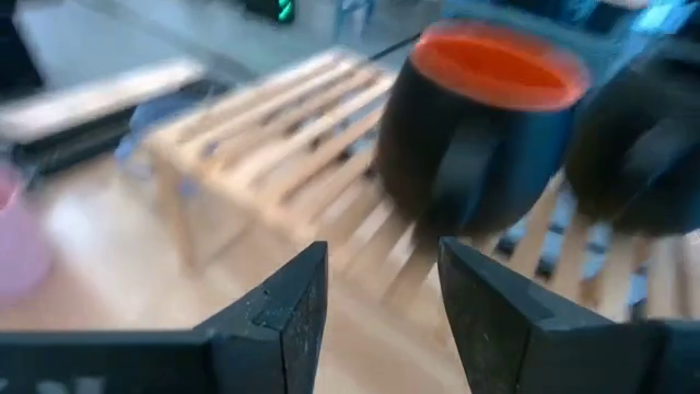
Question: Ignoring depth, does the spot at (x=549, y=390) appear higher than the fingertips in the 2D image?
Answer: no

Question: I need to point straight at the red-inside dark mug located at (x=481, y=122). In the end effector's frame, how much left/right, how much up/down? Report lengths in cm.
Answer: 5.0 centimetres to the right; 3.1 centimetres up

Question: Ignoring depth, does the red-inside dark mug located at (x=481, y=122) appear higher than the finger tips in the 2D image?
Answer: yes

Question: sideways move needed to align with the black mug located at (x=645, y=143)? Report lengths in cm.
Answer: 14.8 centimetres to the right

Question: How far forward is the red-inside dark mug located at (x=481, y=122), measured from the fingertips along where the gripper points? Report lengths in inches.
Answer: 2.7 inches

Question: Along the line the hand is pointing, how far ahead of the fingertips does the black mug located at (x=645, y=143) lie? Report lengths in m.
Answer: 0.091 metres

